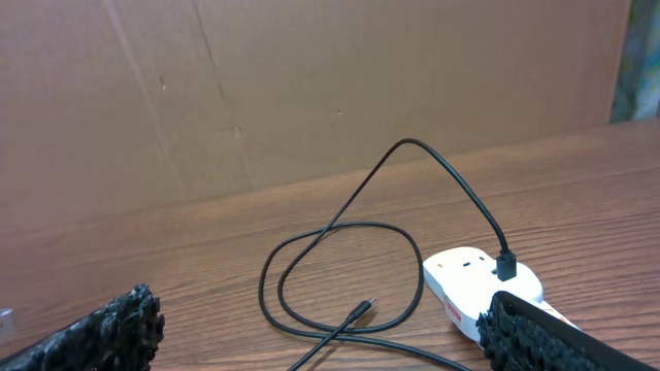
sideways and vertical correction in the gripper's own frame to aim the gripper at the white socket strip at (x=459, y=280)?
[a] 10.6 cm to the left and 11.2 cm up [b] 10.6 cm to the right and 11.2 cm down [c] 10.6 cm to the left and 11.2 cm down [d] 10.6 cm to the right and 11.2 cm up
b
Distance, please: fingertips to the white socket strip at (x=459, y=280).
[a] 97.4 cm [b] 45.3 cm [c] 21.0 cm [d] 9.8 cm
c
